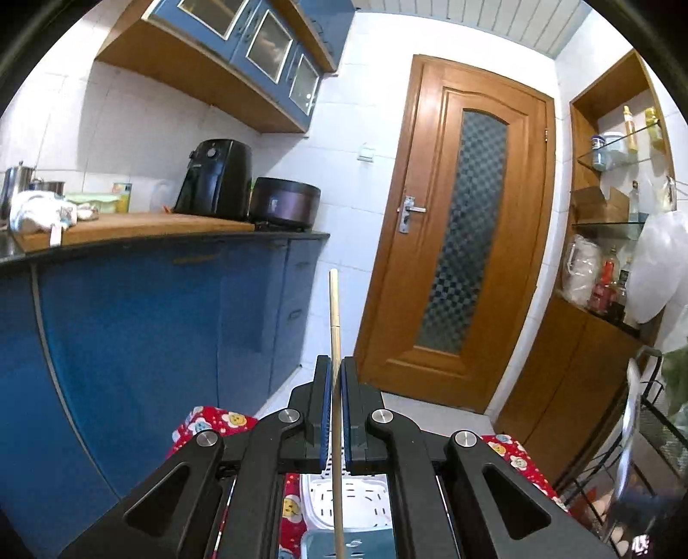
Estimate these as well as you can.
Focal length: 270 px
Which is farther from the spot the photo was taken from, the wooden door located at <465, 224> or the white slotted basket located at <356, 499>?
The wooden door
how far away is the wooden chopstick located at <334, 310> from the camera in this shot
About 5.5 in
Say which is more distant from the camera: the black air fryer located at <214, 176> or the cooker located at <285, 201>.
The cooker
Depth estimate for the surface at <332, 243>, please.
About 53.6 in
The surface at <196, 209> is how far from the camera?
About 29.6 in
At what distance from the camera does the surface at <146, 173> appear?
About 28.3 in
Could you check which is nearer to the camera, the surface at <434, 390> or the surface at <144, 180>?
The surface at <144, 180>
